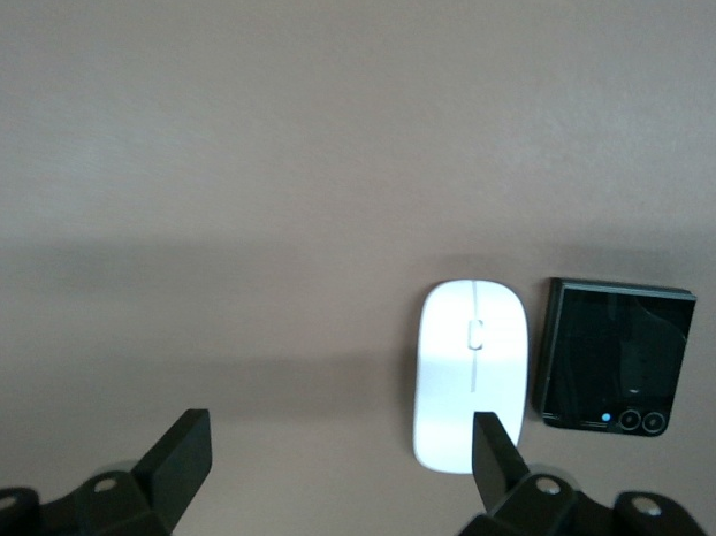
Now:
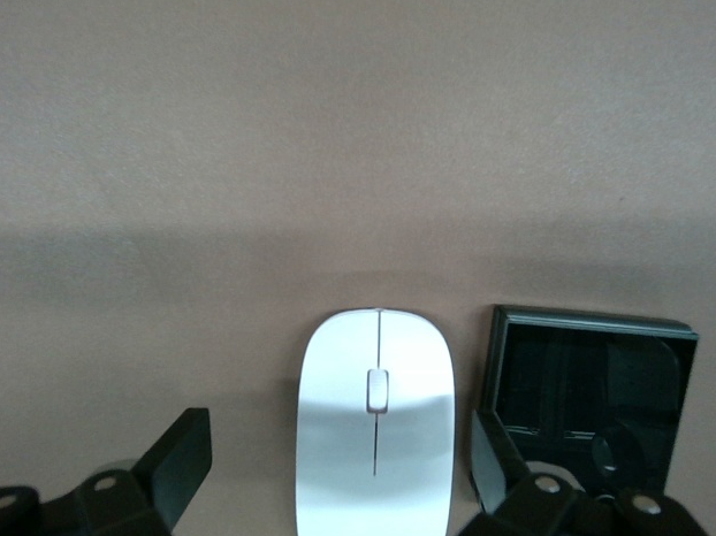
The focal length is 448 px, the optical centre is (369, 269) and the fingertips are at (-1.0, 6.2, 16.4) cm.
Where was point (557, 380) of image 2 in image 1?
[597, 329]
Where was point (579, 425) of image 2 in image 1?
[611, 361]
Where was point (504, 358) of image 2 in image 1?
[561, 313]
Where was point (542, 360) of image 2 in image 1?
[588, 314]
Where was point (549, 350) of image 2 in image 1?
[592, 307]
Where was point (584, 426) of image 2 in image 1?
[614, 362]
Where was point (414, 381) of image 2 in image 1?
[500, 328]
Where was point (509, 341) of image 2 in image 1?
[565, 301]
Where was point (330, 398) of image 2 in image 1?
[442, 342]
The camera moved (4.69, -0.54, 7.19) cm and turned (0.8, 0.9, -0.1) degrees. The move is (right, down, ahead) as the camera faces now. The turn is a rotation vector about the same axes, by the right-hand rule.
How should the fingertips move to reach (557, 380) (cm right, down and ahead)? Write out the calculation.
Match in image 1: (597, 329)
Lens distortion: small
With the camera's turn undone = (597, 329) rotated by (-0.8, -0.9, 0.1) degrees = (589, 335)
Parallax in y = 335 - 380 = -45 px
Pixels from centre = 335 - 269 = 66 px
Depth = (focal length · move down - pixels from centre · move ahead) / parallax = (448 · (-0.54) - 66 · 7.19) / (-45) = (-241.92 - 474.54) / (-45) = -716.46 / (-45) = 15.9 cm
Right of the camera = (x - centre x) · depth / focal length = (557 - 369) · 15.9 / 448 = 6.7 cm
Down from the camera = (y - centre y) · depth / focal length = (380 - 269) · 15.9 / 448 = 3.9 cm
From the fingertips = (right, down, depth) - fingertips = (6.7, 3.9, 15.9) - (-1.0, 6.2, 16.4) = (7.7, -2.3, -0.5) cm
Between the fingers? no
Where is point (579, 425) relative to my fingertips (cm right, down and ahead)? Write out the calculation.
Match in image 1: (611, 361)
Lens distortion: small
With the camera's turn undone = (611, 361) rotated by (-0.8, -0.9, 0.1) degrees = (603, 367)
Parallax in y = 367 - 425 = -58 px
Pixels from centre = 367 - 269 = 98 px
Depth = (focal length · move down - pixels from centre · move ahead) / parallax = (448 · (-0.54) - 98 · 7.19) / (-58) = (-241.92 - 704.62) / (-58) = -946.54 / (-58) = 16.3 cm
Right of the camera = (x - centre x) · depth / focal length = (579 - 369) · 16.3 / 448 = 7.6 cm
Down from the camera = (y - centre y) · depth / focal length = (425 - 269) · 16.3 / 448 = 5.7 cm
From the fingertips = (right, down, depth) - fingertips = (7.6, 5.7, 16.3) - (-1.0, 6.2, 16.4) = (8.6, -0.5, -0.1) cm
Between the fingers? no
